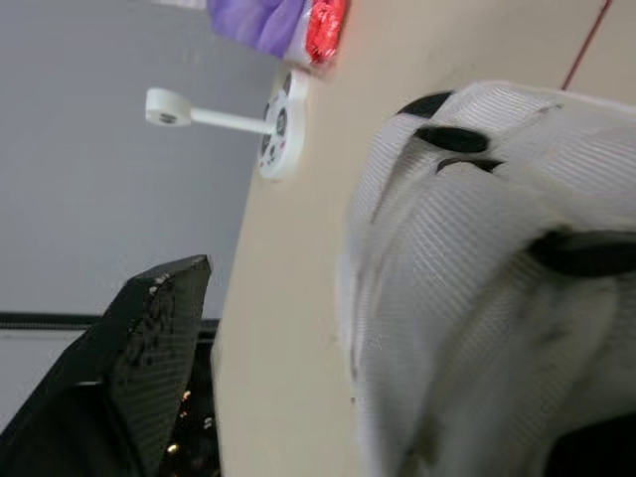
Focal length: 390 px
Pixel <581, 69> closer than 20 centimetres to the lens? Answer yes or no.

Yes

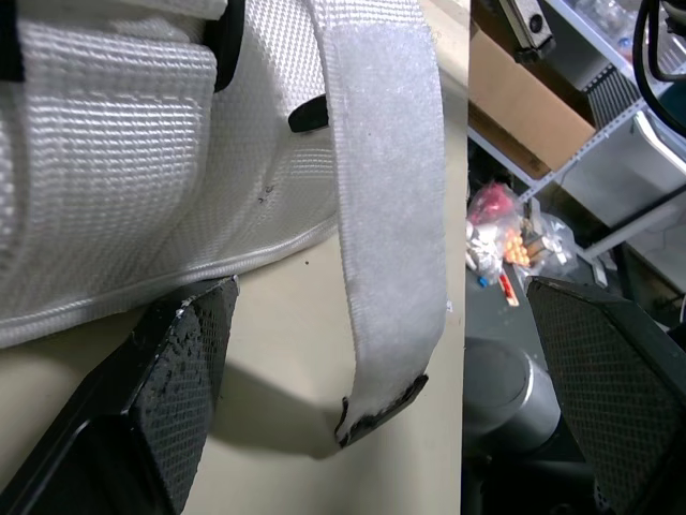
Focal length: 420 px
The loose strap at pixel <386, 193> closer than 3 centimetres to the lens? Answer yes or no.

No

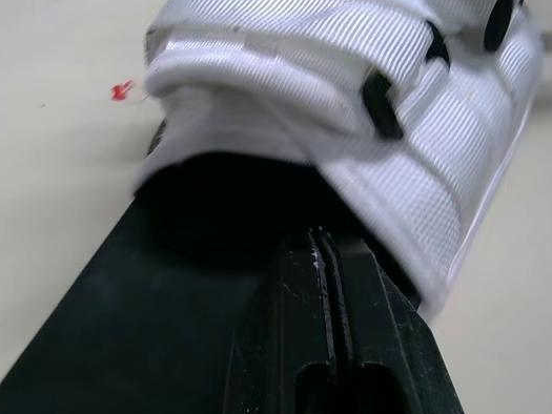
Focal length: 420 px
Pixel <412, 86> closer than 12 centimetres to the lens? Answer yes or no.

Yes

